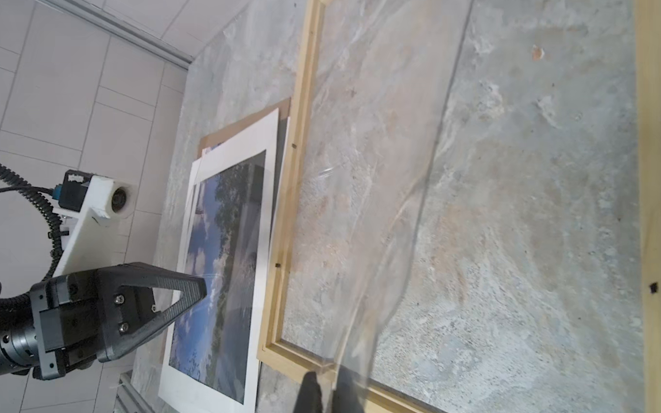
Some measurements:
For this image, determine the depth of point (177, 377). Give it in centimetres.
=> 53.4 centimetres
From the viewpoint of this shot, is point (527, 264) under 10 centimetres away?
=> nope
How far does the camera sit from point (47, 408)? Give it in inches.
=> 26.2 inches
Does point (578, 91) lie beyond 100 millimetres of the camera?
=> yep
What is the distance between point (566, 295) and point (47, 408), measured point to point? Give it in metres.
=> 0.927 metres
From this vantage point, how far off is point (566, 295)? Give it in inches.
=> 7.4 inches
